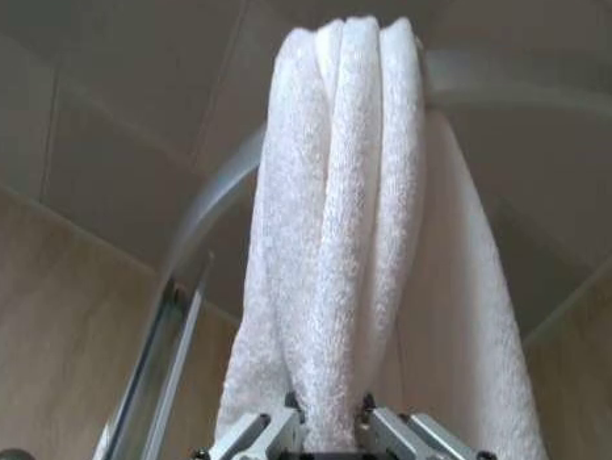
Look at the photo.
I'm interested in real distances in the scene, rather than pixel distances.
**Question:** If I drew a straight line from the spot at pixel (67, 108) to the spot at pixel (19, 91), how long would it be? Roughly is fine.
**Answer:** 0.10 m.

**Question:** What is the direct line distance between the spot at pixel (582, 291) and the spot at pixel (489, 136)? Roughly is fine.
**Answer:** 0.40 m.

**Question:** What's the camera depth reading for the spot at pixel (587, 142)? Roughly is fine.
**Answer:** 0.82 m.

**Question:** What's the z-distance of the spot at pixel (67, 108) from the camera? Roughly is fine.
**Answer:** 0.91 m.

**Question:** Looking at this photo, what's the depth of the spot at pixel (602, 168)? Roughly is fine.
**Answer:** 0.85 m.

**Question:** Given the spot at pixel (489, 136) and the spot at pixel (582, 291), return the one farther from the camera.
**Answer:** The spot at pixel (582, 291).

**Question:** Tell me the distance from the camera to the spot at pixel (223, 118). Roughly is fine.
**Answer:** 0.88 m.

